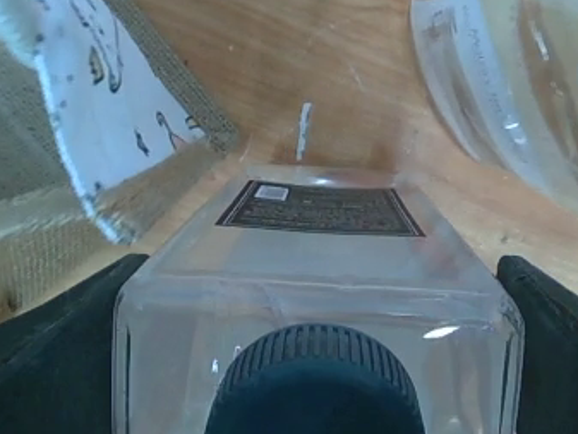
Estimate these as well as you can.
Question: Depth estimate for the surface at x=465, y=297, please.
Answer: Roughly 11.0 centimeters

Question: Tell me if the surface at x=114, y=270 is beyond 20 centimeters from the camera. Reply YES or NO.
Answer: NO

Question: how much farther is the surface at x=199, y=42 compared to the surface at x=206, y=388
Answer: Roughly 18.0 centimeters

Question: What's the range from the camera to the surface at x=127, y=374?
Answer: Roughly 11.3 centimeters

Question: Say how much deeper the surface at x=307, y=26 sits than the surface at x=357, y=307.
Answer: Roughly 18.1 centimeters

